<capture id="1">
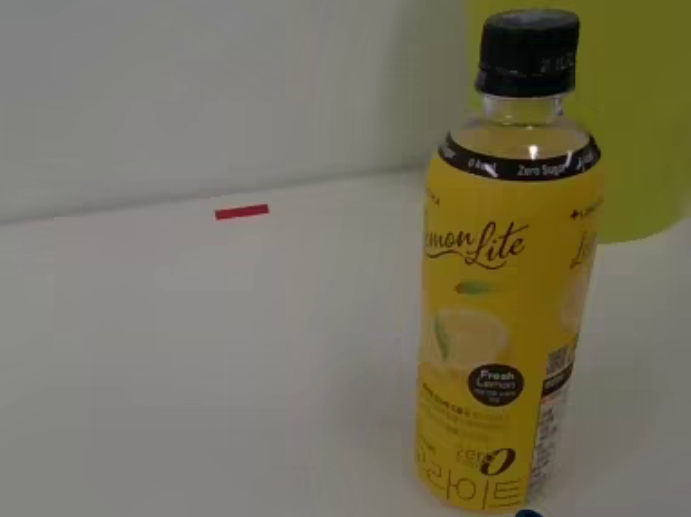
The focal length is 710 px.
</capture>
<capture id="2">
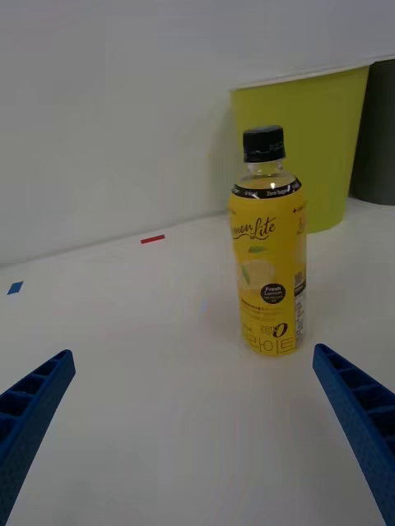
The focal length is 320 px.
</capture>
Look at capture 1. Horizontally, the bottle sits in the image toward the right.
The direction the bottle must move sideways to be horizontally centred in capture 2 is left.
